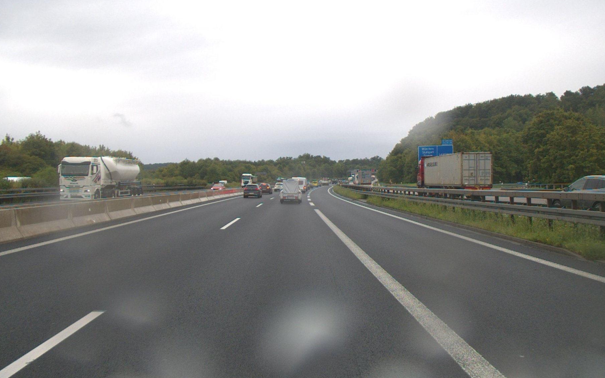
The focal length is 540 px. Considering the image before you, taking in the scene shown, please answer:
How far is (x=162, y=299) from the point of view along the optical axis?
23.6 feet

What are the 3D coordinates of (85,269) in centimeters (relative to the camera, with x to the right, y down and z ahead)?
(-391, 138, 973)

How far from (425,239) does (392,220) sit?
28.0 ft

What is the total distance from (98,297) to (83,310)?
2.59ft

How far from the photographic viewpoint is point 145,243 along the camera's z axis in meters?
13.8

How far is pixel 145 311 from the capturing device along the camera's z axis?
644 cm

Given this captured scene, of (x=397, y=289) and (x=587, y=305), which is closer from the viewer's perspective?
(x=587, y=305)

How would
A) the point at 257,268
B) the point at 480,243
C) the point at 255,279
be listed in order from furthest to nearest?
the point at 480,243 → the point at 257,268 → the point at 255,279

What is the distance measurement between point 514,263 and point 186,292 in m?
6.70

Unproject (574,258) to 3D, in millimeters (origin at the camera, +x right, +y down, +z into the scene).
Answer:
(5721, 1388, 11296)

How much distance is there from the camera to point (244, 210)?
99.0ft

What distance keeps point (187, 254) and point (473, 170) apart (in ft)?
109

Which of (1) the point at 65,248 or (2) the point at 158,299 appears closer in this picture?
(2) the point at 158,299

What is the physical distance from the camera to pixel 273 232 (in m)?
17.2

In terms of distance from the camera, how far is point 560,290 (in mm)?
7887

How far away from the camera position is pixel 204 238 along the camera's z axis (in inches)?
597

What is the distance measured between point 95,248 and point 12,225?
3.06 m

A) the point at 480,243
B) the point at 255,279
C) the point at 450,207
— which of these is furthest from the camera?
the point at 450,207

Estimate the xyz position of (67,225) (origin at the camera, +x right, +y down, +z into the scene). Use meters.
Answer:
(-7.63, 1.12, 17.44)

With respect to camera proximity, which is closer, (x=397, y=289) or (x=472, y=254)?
(x=397, y=289)

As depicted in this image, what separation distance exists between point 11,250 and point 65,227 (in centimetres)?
480

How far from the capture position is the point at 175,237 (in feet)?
50.9

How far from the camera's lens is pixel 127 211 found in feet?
78.2
